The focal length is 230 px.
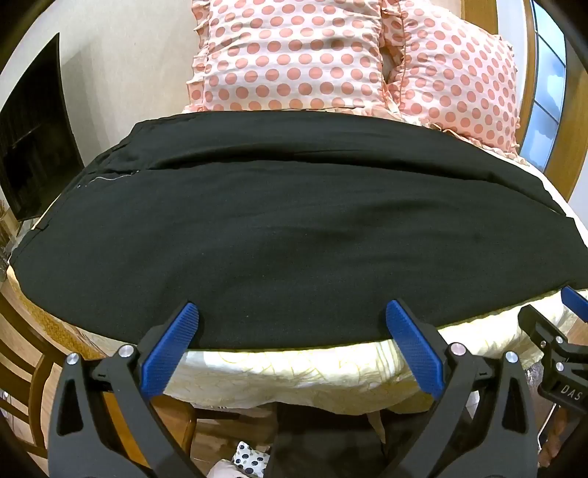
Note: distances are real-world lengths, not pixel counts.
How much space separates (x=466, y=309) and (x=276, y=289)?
0.115 m

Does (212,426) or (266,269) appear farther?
(212,426)

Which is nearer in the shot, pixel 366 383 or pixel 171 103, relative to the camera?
pixel 366 383

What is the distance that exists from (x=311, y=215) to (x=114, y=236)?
0.522 feet

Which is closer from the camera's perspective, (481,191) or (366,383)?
(366,383)

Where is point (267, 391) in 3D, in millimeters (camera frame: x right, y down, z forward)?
(-14, 79, 100)

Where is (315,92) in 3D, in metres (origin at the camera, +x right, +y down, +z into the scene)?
(0.044, -0.301, 0.384)

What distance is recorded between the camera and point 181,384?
10.0 cm

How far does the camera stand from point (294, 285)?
0.118 m

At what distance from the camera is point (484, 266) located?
0.405ft

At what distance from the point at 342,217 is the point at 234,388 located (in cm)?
12.7

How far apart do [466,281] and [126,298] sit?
21.5 cm

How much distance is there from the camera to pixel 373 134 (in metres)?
0.279

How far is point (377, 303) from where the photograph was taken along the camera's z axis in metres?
0.111

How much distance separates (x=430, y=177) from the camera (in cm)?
21.0

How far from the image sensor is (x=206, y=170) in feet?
0.685

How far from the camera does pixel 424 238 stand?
143 mm

